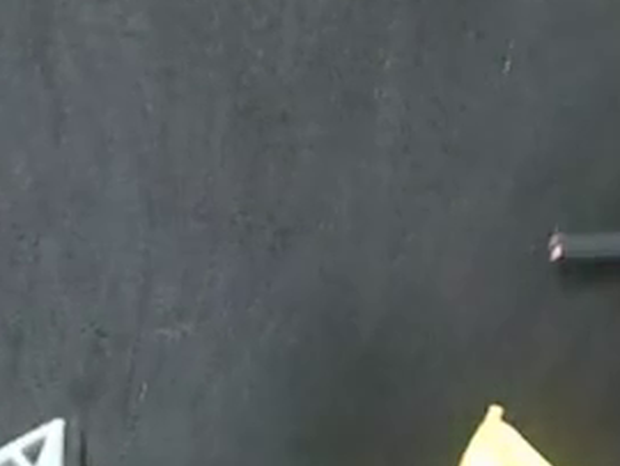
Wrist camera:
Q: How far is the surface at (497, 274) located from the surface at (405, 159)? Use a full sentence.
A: Between the surface at (497, 274) and the surface at (405, 159), the distance is 2.8 centimetres.
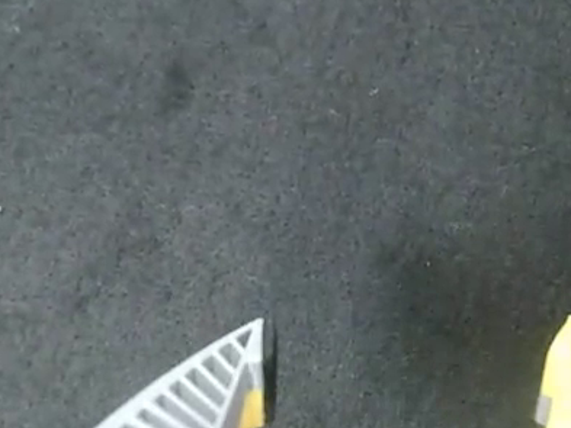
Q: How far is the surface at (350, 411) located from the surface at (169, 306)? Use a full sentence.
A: Between the surface at (350, 411) and the surface at (169, 306), the distance is 5.6 centimetres.
